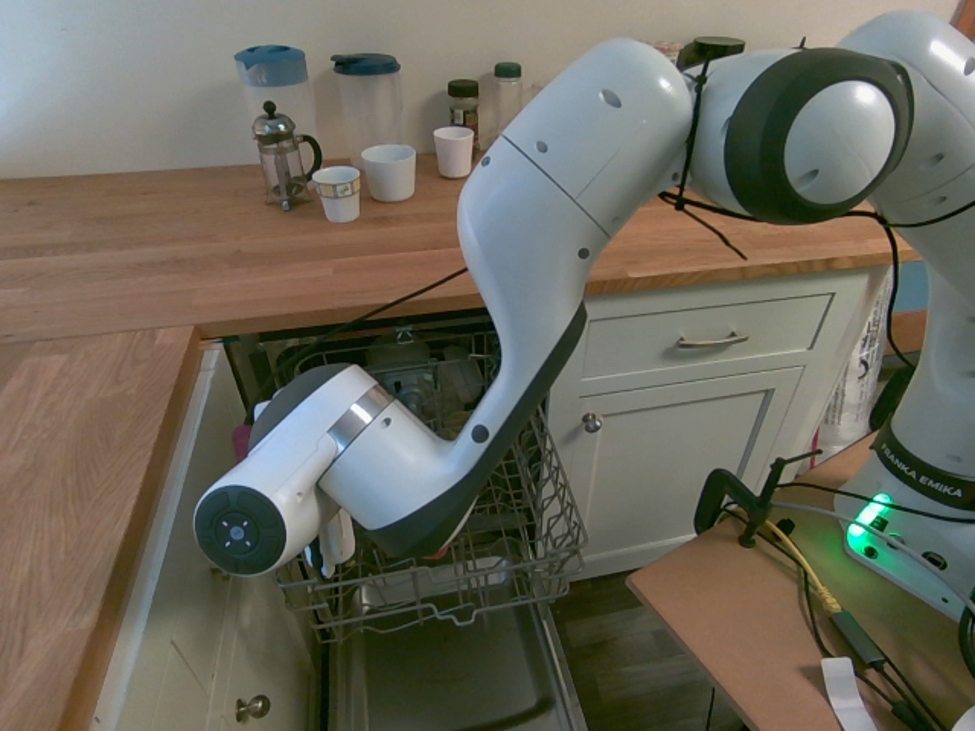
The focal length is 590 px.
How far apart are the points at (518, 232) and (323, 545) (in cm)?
39.7
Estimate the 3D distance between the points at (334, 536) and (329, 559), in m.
0.02
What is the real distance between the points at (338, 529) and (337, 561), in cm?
3.7
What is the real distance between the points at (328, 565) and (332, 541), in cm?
3.1
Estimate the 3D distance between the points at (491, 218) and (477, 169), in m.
0.04
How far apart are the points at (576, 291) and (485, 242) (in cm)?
7.1
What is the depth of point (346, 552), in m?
0.63
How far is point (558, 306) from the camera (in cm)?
39.4
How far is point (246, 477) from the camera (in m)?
0.42
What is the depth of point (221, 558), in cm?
42.6
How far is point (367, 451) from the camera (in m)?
0.45
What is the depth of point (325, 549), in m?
0.60
